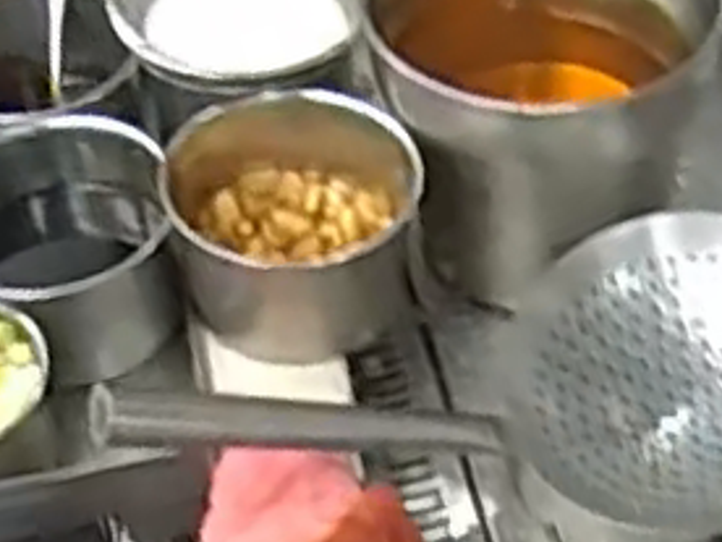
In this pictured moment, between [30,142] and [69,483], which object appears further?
[30,142]

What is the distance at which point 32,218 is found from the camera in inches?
41.38

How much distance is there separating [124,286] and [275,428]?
7.63 inches

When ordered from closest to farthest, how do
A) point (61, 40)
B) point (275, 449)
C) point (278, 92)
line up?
point (275, 449) → point (278, 92) → point (61, 40)

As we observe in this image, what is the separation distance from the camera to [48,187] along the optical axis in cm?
104.3

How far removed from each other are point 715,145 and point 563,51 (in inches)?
7.09

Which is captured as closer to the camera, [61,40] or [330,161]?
[330,161]

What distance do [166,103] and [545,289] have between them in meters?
0.300

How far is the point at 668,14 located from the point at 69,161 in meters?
0.422

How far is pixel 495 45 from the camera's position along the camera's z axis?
1.129 m

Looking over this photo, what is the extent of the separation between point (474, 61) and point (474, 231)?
0.578 ft

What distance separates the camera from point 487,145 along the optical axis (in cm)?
95.3

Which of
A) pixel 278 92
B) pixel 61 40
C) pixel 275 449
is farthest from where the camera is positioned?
pixel 61 40

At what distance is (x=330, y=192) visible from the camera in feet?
3.335

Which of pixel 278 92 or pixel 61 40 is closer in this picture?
pixel 278 92

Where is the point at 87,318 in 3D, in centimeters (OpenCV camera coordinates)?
(-16.5, 2.9, 95.0)

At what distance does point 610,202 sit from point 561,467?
0.180m

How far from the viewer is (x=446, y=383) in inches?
40.42

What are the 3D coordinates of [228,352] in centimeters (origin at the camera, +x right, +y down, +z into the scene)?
(-8.3, 5.1, 97.7)

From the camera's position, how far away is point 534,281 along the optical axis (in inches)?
40.41

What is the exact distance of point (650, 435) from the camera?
3.148ft

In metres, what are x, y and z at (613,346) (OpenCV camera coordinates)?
(0.169, 0.051, 1.004)

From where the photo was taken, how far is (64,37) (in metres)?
1.126
